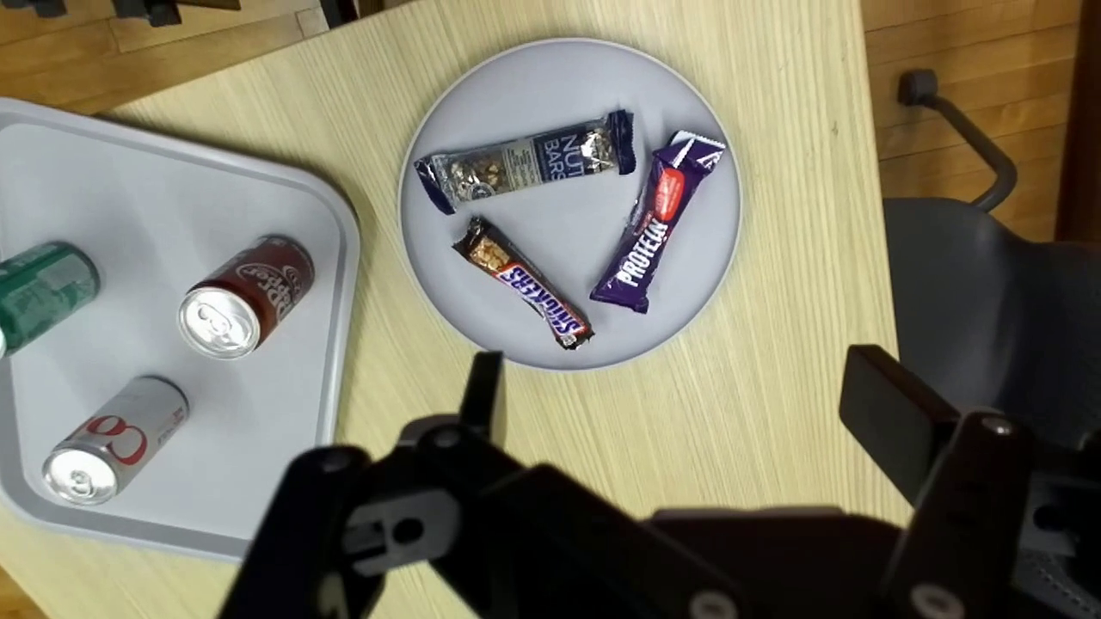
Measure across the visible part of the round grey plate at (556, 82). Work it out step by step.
True size ~ 26.1 cm
Edge pixels: (419, 279), (721, 129)
Size in pixels = sqrt((721 - 419)**2 + (279 - 129)**2) = 337 px
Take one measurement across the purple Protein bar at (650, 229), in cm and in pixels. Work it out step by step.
True size ~ 14.3 cm
Edge pixels: (615, 303), (697, 135)
Size in pixels = sqrt((697 - 615)**2 + (303 - 135)**2) = 187 px
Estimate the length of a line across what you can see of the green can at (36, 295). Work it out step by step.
True size ~ 5.6 cm
Edge pixels: (11, 258), (56, 324)
Size in pixels = sqrt((56 - 11)**2 + (324 - 258)**2) = 80 px
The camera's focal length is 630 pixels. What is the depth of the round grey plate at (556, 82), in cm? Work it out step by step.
Depth = focal length * true size / size in pixels = 630 * 26.1 / 337 = 48.8 cm
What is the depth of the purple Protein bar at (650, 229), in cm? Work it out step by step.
Depth = focal length * true size / size in pixels = 630 * 14.3 / 187 = 48.2 cm
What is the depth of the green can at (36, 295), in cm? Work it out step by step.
Depth = focal length * true size / size in pixels = 630 * 5.6 / 80 = 44.1 cm
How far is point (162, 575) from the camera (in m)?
0.659
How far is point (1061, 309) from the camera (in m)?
0.734
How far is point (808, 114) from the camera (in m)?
0.468
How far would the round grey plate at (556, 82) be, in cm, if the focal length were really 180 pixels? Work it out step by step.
Depth = focal length * true size / size in pixels = 180 * 26.1 / 337 = 13.9 cm
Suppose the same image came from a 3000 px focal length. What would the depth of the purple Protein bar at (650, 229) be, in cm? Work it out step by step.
Depth = focal length * true size / size in pixels = 3000 * 14.3 / 187 = 229.4 cm
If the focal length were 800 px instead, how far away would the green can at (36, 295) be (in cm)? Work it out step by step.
Depth = focal length * true size / size in pixels = 800 * 5.6 / 80 = 56.0 cm
